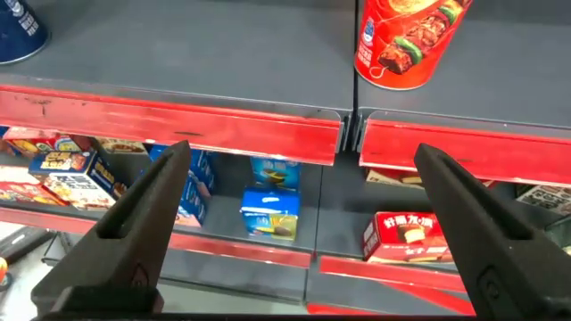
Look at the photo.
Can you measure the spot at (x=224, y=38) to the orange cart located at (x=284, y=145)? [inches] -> No orange cart in view
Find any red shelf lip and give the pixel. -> (x=178, y=120)
